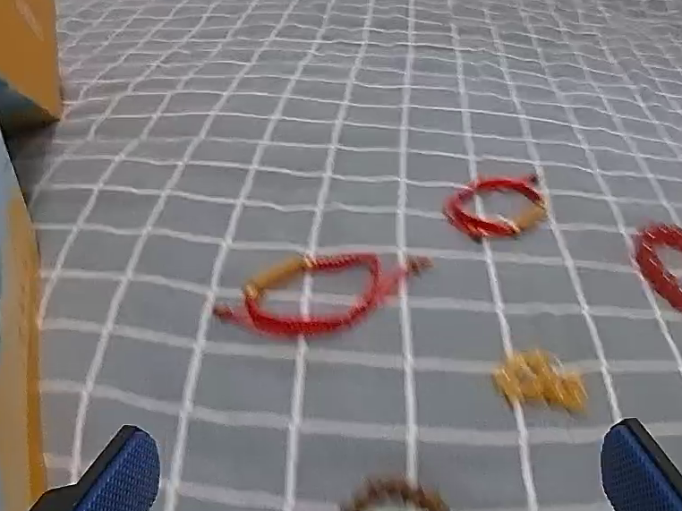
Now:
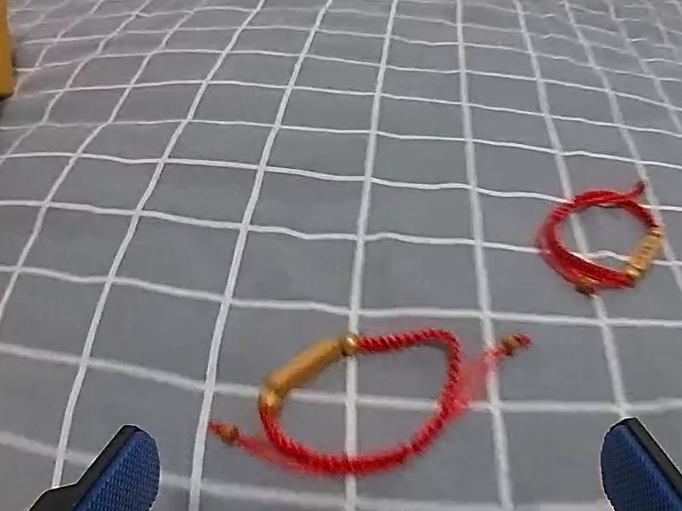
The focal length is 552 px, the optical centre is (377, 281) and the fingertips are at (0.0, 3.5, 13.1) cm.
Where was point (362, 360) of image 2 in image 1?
[315, 275]
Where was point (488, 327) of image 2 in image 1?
[402, 257]
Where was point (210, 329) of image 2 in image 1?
[214, 258]
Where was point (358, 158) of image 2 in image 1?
[322, 162]
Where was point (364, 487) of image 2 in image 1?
[311, 343]
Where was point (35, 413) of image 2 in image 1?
[89, 308]
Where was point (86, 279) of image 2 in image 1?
[128, 232]
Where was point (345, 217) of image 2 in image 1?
[310, 196]
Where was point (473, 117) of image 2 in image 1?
[408, 136]
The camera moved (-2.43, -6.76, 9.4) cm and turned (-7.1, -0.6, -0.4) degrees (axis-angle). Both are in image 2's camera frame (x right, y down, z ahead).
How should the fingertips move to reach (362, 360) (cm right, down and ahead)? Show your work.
In image 1: (315, 275)
Lens distortion: small
With the camera's turn undone = (315, 275) rotated by (7.1, 0.6, 0.4) degrees = (321, 206)
Shift in y = 206 − 360 = -154 px
Pixels from centre = 206 − 281 = -75 px
Depth = (focal length × move down − pixels from centre × move ahead) / shift = (552 × (-6.76) − (-75) × 9.4) / (-154) = (-3731.52 − (-705)) / (-154) = -3026.52 / (-154) = 19.7 cm
Right of the camera = (x − centre x) × depth / focal length = (362 − 377) × 19.7 / 552 = -0.5 cm
Down from the camera = (y − centre y) × depth / focal length = (360 − 281) × 19.7 / 552 = 2.8 cm
From the fingertips = (right, down, depth) − fingertips = (-0.5, 2.8, 19.7) − (0.0, 3.5, 13.1) = (-0.5, -0.7, 6.6) cm
Would closing now pinch that exact spot? no
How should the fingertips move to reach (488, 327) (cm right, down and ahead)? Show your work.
In image 1: (402, 257)
Lens distortion: small
With the camera's turn undone = (402, 257) rotated by (7.1, 0.6, 0.4) degrees = (409, 188)
Shift in y = 188 − 327 = -139 px
Pixels from centre = 188 − 281 = -93 px
Depth = (focal length × move down − pixels from centre × move ahead) / shift = (552 × (-6.76) − (-93) × 9.4) / (-139) = (-3731.52 − (-874.2)) / (-139) = -2857.32 / (-139) = 20.6 cm
Right of the camera = (x − centre x) × depth / focal length = (488 − 377) × 20.6 / 552 = 4.1 cm
Down from the camera = (y − centre y) × depth / focal length = (327 − 281) × 20.6 / 552 = 1.7 cm
From the fingertips = (right, down, depth) − fingertips = (4.1, 1.7, 20.6) − (0.0, 3.5, 13.1) = (4.1, -1.8, 7.5) cm
Would closing now pinch that exact spot? no
